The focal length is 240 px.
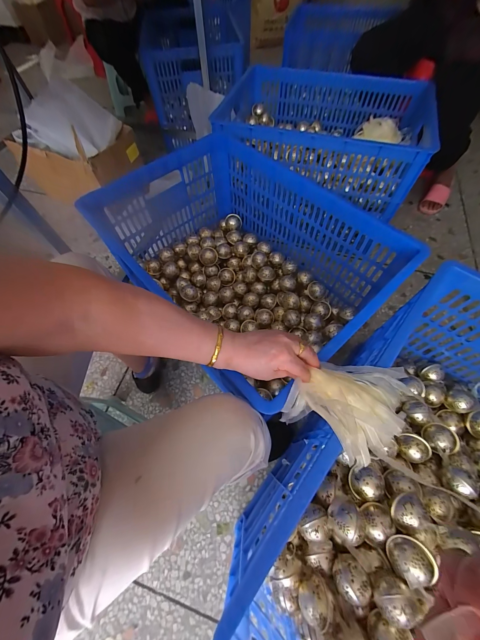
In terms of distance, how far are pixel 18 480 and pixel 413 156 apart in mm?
956

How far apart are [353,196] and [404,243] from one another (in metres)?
0.414

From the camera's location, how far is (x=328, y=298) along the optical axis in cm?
79.0

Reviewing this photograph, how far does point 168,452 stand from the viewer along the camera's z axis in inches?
11.53

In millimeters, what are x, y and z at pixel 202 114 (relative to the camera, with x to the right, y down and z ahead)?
(-179, -987, 1162)

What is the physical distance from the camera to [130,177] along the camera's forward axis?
2.088ft

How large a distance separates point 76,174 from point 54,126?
218 millimetres

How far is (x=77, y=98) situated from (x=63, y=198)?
457mm

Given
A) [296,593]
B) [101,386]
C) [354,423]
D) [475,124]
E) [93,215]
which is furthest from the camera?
[475,124]

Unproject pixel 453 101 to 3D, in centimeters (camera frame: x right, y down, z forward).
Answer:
(67.2, -69.0, 76.2)

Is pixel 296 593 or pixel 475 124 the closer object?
pixel 296 593

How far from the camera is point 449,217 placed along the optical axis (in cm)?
107.8

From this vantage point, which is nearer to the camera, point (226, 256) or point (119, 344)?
point (119, 344)

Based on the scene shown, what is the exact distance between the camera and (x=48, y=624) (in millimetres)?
153

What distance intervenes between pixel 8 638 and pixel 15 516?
0.191ft

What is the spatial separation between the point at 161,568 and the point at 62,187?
152.8 cm

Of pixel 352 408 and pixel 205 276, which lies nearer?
pixel 352 408

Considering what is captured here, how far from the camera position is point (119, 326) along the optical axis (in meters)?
0.249

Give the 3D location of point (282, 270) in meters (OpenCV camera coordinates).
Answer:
(0.144, -0.169, 0.830)

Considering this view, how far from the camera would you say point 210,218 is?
109.5 cm

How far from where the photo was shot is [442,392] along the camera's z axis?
604 mm

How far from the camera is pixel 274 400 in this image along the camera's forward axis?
1.142 ft

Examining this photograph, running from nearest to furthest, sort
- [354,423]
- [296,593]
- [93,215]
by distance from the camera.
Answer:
[354,423] → [296,593] → [93,215]
